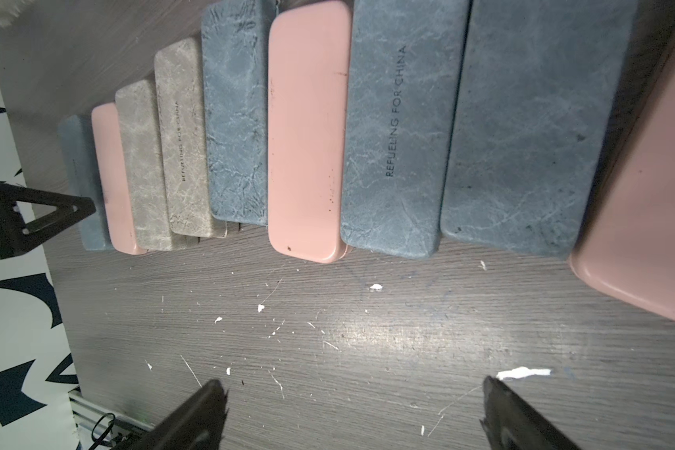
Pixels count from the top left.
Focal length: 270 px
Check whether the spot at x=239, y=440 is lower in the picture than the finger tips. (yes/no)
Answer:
yes
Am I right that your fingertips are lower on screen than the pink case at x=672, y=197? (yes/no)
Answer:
yes
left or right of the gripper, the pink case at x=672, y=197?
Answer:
right
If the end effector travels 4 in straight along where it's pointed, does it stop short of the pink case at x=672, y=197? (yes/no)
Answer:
no
